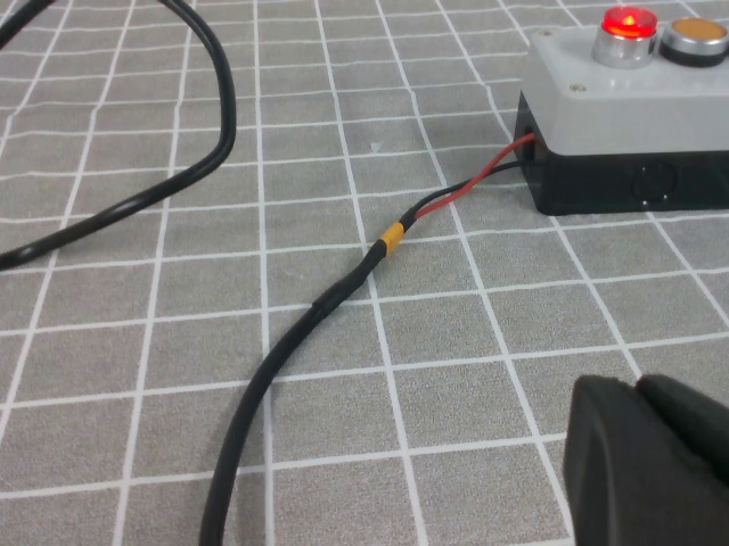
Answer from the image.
Is the spot at pixel (494,393) nearer the camera than the spot at pixel (443,239) is? Yes.
Of the spot at pixel (263,430) and the spot at pixel (676,201), which lies nearer to the camera? spot at pixel (263,430)
Tell me the distance from the camera to the box near (616,98). In centimetres, please. Roughly is fine. 31
